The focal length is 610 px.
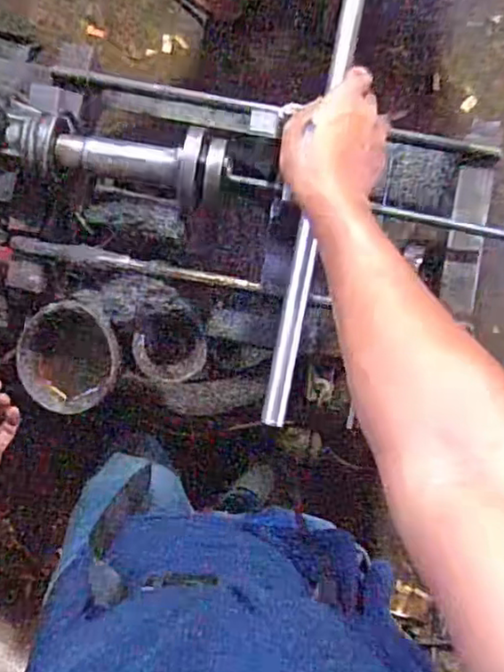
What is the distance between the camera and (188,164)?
2.027 feet

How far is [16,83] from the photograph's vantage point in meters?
1.21

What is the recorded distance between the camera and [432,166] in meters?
0.78

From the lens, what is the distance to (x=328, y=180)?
1.486 ft

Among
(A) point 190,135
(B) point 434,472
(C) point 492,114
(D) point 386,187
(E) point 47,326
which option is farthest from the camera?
(C) point 492,114

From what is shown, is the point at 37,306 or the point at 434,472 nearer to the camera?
the point at 434,472

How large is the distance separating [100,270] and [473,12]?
1.23 meters

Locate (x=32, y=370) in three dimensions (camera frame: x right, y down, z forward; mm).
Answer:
(-255, 40, 706)

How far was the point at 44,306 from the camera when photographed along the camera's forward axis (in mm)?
685

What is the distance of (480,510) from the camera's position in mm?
267

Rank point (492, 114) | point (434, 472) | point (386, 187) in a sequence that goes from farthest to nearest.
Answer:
point (492, 114)
point (386, 187)
point (434, 472)

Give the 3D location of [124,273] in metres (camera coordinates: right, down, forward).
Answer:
(-0.143, -0.070, 0.686)

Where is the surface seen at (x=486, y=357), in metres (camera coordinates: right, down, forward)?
(0.129, 0.012, 0.339)

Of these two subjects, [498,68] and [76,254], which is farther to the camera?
[498,68]

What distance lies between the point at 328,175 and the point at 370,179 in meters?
0.04

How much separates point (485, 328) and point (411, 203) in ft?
2.46

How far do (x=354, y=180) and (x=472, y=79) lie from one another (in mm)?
1206

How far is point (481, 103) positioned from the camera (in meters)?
1.46

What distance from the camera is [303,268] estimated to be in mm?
489

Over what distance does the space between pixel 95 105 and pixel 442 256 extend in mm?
460

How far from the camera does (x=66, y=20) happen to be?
1424mm

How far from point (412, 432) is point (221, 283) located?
404 millimetres

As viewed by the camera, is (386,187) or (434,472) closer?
(434,472)
